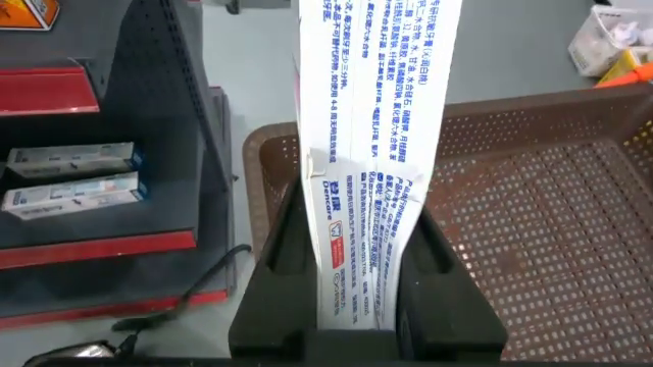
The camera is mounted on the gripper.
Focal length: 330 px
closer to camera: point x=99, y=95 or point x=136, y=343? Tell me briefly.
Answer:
Pretty sure it's point x=99, y=95.
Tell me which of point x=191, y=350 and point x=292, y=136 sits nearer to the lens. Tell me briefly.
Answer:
It's point x=292, y=136.
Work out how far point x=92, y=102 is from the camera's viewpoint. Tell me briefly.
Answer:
Point x=92, y=102 sits about 32.8 cm away.
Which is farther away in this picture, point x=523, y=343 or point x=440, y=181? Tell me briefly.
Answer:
It would be point x=440, y=181.
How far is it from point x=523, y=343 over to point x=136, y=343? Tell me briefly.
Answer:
Just about 101.6 cm.
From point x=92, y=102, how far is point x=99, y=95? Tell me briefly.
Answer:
approx 1.0 cm
